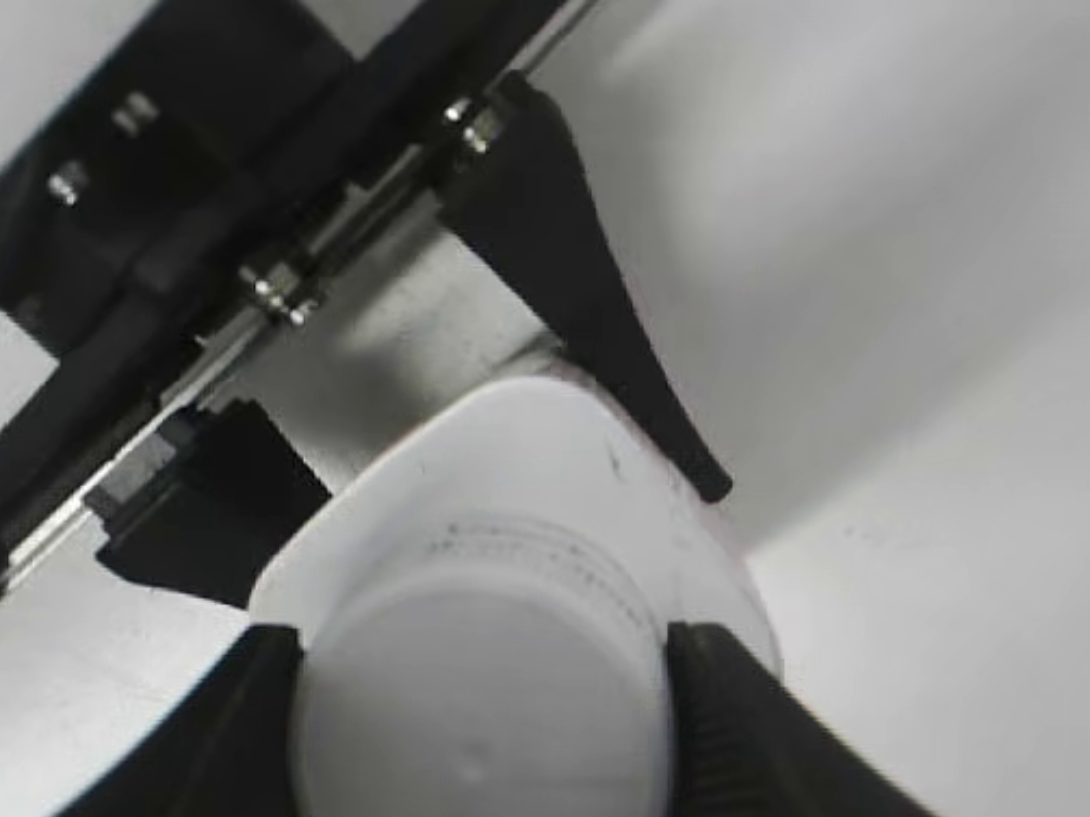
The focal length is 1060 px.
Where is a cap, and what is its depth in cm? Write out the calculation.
Pixel: (482, 748)
Edges: (293, 728), (670, 728)
Apparent size = 670 - 293 = 377 px
Physical size ~ 3.4 cm
Depth = focal length * physical size / apparent size = 1060 * 3.4 / 377 = 9.6 cm
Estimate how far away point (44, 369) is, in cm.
23.5
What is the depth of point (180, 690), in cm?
24.5
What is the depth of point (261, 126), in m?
0.13
